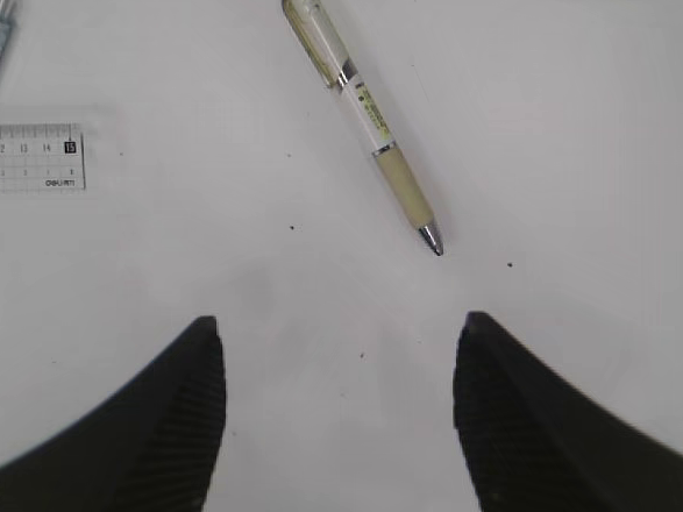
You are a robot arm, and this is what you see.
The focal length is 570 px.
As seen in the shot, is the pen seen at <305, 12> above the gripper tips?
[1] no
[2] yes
[2] yes
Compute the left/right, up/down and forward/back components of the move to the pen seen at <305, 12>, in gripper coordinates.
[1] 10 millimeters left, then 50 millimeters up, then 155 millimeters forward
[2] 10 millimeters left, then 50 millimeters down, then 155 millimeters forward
[1] 10 millimeters left, then 50 millimeters up, then 155 millimeters forward
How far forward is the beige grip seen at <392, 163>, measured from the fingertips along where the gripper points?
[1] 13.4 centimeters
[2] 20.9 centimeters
[1] 13.4 centimeters
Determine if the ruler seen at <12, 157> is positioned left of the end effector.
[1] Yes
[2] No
[1] Yes
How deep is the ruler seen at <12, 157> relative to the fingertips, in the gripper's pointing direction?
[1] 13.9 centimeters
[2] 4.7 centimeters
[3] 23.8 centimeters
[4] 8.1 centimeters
[1] 13.9 centimeters
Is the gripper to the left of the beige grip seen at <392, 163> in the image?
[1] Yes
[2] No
[1] Yes
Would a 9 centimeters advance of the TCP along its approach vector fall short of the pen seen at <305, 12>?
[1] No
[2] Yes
[2] Yes
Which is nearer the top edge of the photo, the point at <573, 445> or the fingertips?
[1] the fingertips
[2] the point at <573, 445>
[1] the fingertips
